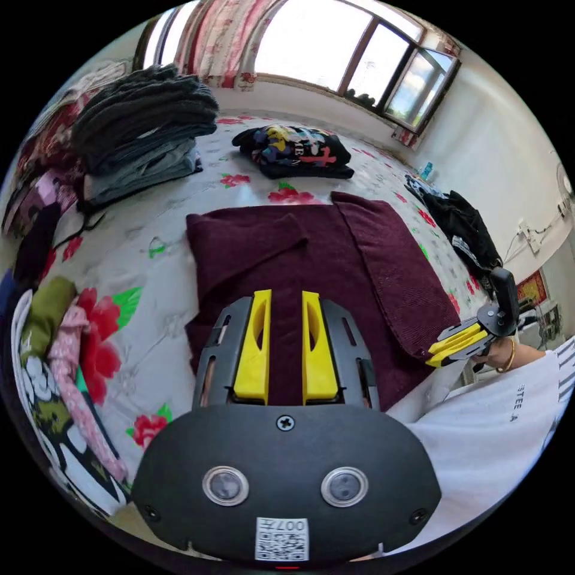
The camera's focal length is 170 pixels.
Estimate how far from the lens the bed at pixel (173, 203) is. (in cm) 29.3
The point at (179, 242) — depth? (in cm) 25.5
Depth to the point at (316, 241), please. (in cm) 31.5
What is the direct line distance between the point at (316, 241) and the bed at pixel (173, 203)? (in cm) 32.4
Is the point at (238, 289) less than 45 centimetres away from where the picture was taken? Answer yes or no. yes
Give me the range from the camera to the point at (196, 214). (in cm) 27.1
